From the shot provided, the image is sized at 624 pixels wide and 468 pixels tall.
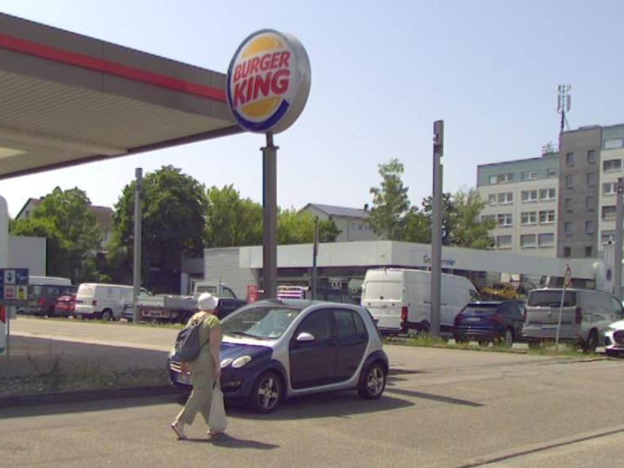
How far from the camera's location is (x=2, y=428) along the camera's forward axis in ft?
28.3

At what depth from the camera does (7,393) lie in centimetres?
1027

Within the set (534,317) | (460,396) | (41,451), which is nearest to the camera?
(41,451)

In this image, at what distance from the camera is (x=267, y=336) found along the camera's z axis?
1132 centimetres

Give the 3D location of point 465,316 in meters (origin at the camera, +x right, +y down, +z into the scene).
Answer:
(5.07, 2.71, 28.76)

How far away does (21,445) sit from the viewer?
7.87 metres

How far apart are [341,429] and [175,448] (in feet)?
8.22

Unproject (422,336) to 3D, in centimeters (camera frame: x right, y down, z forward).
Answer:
(360, 332, 2814)

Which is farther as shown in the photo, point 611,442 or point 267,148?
point 267,148

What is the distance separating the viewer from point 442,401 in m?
13.0

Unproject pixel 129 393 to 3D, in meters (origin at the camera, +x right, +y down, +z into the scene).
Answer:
(-2.60, 2.19, 11.43)

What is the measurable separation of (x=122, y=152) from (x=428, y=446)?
13916 millimetres

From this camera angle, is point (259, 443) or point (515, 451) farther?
point (515, 451)

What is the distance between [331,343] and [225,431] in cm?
293

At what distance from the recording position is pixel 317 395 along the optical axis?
12802 millimetres

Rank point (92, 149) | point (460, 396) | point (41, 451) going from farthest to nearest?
point (92, 149), point (460, 396), point (41, 451)

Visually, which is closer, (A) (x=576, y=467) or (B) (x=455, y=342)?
(A) (x=576, y=467)

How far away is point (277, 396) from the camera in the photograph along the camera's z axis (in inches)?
439

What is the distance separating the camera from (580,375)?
1847 centimetres

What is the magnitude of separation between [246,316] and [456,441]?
13.0ft

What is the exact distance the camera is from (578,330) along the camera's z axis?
2634 centimetres

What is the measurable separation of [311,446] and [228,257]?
4200 centimetres

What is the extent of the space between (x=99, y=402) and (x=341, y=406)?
345 cm
